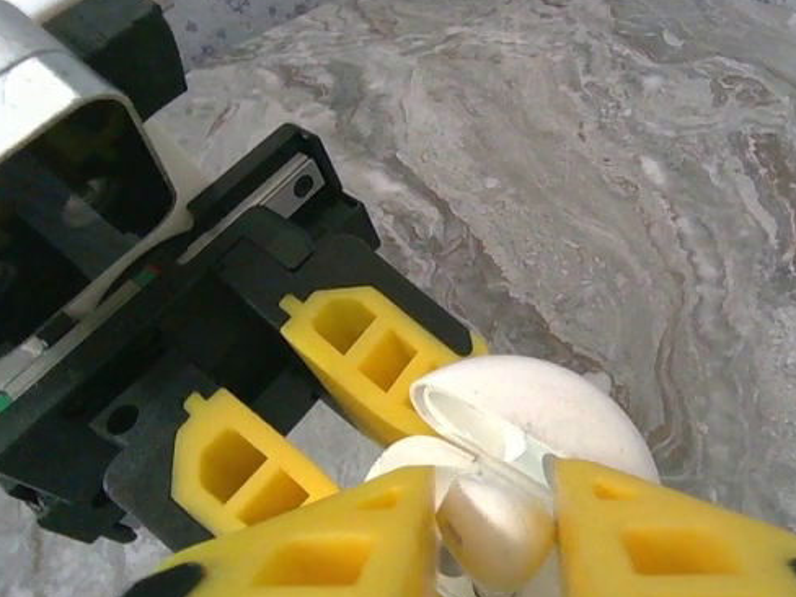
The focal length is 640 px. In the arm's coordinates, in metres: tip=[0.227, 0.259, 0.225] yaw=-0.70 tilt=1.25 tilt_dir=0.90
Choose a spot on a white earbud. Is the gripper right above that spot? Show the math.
White earbud: at (496, 514)
Where the gripper would land: (497, 494)
Gap right in the image ~ 0.000 m
Gap up in the image ~ -0.004 m
Image right, in the arm's axes = (cos(yaw), sin(yaw)) = (cos(-0.70), sin(-0.70)) = (0.765, -0.644)
Image up, in the arm's axes = (-sin(yaw), cos(yaw)) = (0.644, 0.765)
Move = gap right * image right + gap up * image up = 0.000 * (0.765, -0.644) + (-0.004) * (0.644, 0.765) = (-0.003, -0.003) m
Target = tip + move = (0.227, 0.259) + (-0.003, -0.003) = (0.224, 0.256) m
Length of the move = sqrt((-0.003)**2 + (-0.003)**2) = 0.004 m
Lined up (within 0.02 m)? 0.004 < 0.02, so yes
